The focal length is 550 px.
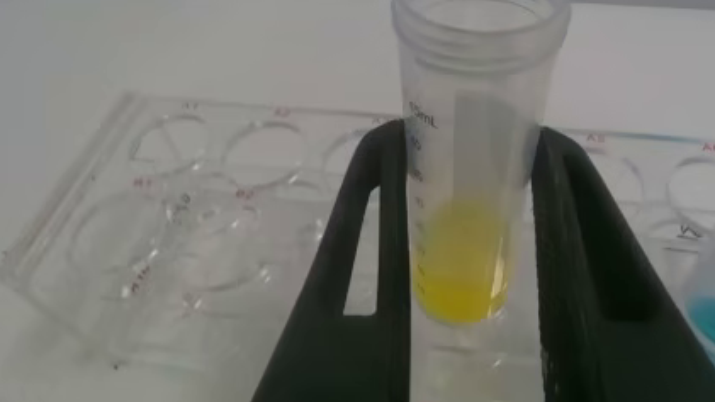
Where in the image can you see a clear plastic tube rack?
[206, 224]

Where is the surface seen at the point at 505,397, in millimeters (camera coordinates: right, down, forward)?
(54, 71, 198)

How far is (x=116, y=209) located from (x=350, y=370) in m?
0.235

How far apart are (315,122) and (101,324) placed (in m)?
0.133

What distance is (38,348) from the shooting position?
0.798 feet

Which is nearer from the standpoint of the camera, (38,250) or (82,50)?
(38,250)

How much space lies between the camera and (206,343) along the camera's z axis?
0.755 feet

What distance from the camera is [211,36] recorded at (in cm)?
35.2

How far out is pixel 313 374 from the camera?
0.245ft

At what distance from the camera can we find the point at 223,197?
0.879ft

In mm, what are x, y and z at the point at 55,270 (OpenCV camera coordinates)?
(-134, 31, 265)

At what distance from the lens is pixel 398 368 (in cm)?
7.6

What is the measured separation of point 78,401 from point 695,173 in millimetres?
276

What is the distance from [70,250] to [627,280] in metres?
0.255

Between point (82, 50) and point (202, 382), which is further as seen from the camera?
point (82, 50)

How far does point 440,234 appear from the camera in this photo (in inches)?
5.14

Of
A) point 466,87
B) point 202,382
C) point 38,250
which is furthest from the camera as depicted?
point 38,250

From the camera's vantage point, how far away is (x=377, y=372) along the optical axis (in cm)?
7.4
